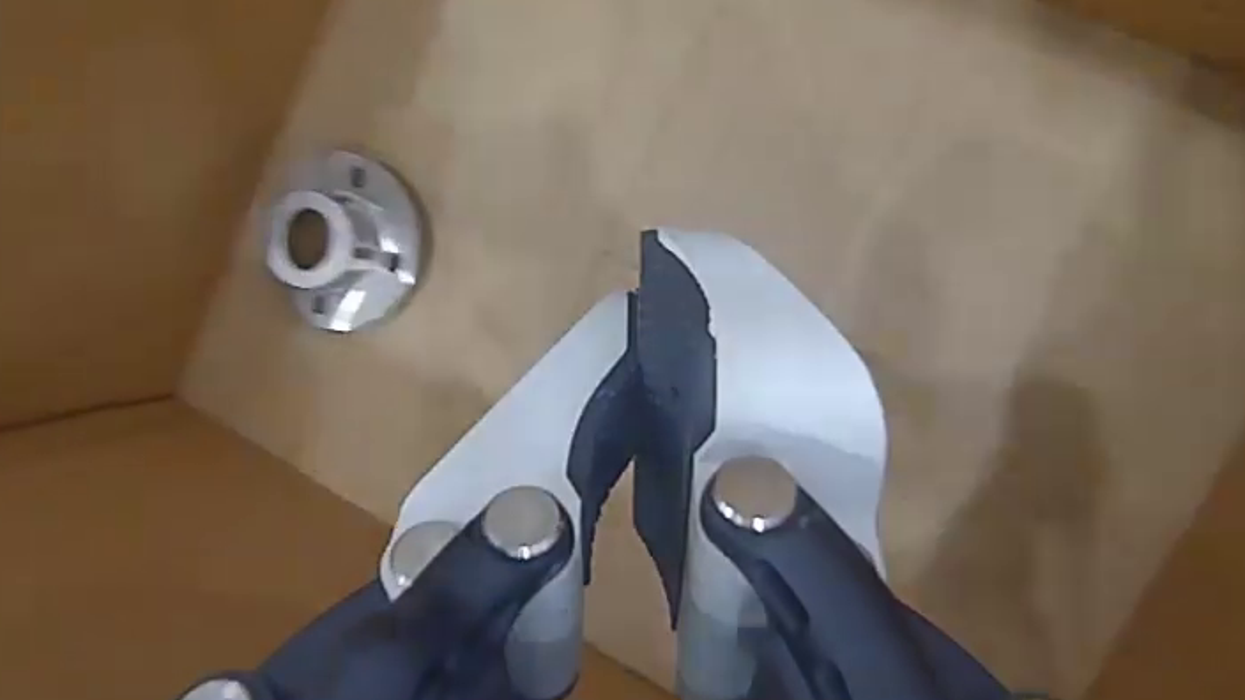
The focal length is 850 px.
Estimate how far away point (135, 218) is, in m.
0.236
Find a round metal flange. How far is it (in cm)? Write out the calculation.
Location: (347, 223)
Endpoints: (286, 285), (409, 193)
Size in the image = √((409 − 286)² + (285 − 193)²) = 154 px
Physical size ≈ 4.7 cm
Depth = focal length × physical size / size in the image = 850 × 4.7 / 154 = 25.9 cm
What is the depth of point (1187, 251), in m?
0.218
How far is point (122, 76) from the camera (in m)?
0.210
